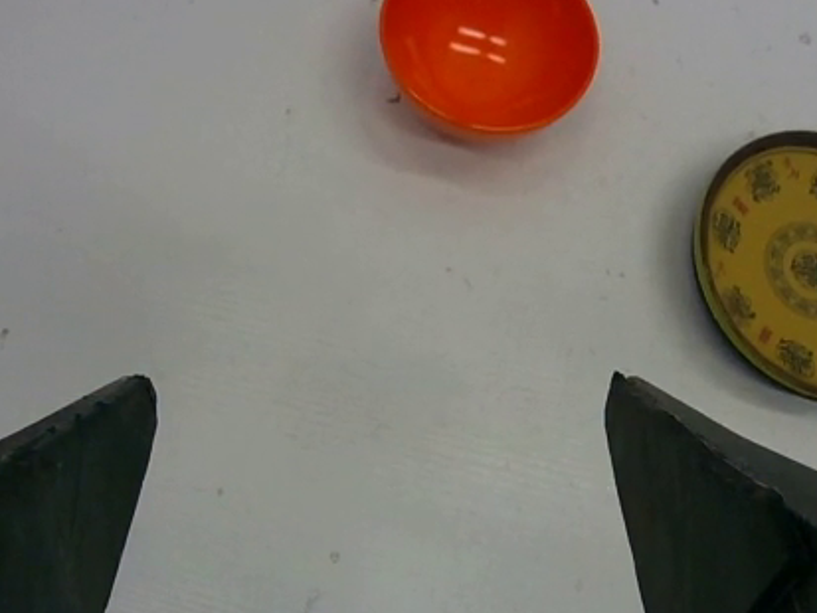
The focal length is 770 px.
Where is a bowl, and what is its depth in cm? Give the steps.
Location: (487, 34)
Endpoints: (378, 37), (598, 37)
Span in pixels = 598 − 378 = 220 px
Physical span ≈ 11.3 cm
Depth = focal length × physical span / span in pixels = 770 × 11.3 / 220 = 39.5 cm
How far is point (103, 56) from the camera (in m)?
0.418
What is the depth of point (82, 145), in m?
0.402
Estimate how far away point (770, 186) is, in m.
0.423
